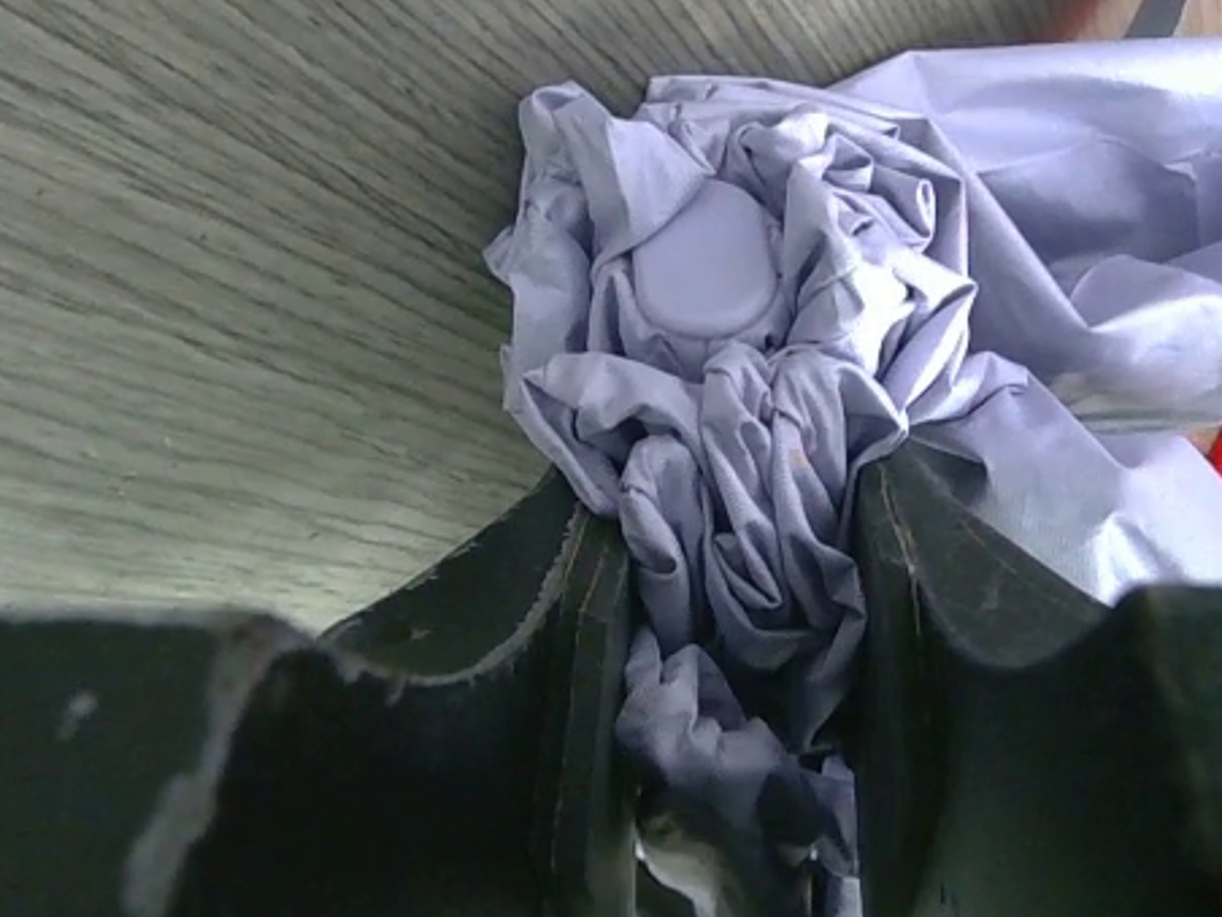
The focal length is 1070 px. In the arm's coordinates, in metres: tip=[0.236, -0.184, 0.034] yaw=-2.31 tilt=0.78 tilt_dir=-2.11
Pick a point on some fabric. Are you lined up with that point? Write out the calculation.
Fabric: at (980, 187)
Going straight down, the gripper lands at: (634, 344)
Error right in the image ≈ 0.033 m
Error up in the image ≈ 0.030 m
Image right, in the arm's axes = (cos(yaw), sin(yaw)) = (cos(-2.31), sin(-2.31)) = (-0.674, -0.739)
Image up, in the arm's axes = (-sin(yaw), cos(yaw)) = (0.739, -0.674)
Move = error right · image right + error up · image up = 0.033 · (-0.674, -0.739) + 0.030 · (0.739, -0.674) = (0.000, -0.045) m
New position = tip + move = (0.236, -0.184) + (0.000, -0.045) = (0.236, -0.229) m
Distance to move = √(0.000² + (-0.045)²) = 0.045 m
Lined up (within 0.02 m)? 0.045 ≥ 0.02, so no
